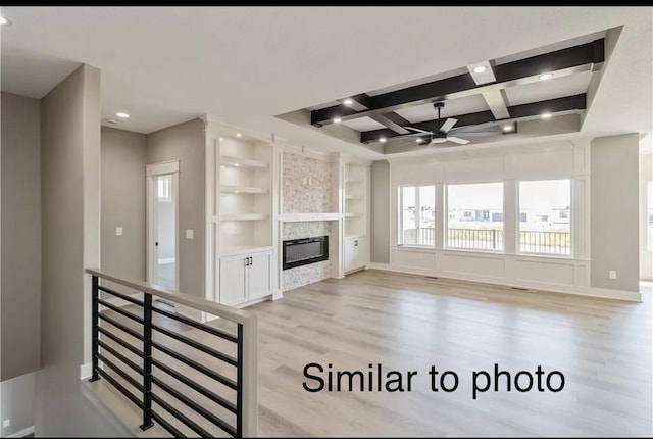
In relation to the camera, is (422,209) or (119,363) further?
(422,209)

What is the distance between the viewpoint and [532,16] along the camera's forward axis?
2.00 meters

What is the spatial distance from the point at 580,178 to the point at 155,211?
6.87 meters

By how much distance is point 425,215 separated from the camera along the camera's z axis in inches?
281

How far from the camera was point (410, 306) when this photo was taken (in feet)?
15.3

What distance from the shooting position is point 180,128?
4527 mm

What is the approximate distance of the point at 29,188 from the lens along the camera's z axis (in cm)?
344

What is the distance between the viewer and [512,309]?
4508 mm

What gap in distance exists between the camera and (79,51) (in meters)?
2.47

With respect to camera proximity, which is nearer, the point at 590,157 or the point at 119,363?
the point at 119,363

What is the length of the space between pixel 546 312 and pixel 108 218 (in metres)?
6.17

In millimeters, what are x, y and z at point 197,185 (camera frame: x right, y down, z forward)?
(-1703, -451, 4301)

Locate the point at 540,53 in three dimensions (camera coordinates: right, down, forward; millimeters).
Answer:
(1936, -1502, 2953)

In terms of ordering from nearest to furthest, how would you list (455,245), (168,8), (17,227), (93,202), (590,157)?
(168,8), (93,202), (17,227), (590,157), (455,245)

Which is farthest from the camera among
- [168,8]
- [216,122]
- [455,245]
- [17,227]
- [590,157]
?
[455,245]

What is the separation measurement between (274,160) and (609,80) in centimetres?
410

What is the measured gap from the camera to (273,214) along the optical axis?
5.19 metres

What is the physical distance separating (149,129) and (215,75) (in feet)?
7.99

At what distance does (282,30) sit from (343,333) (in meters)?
2.98

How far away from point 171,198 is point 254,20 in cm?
774

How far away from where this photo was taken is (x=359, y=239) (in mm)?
7484

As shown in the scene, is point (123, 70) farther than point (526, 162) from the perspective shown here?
No

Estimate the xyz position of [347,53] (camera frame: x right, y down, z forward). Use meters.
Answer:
(0.16, -1.27, 2.50)
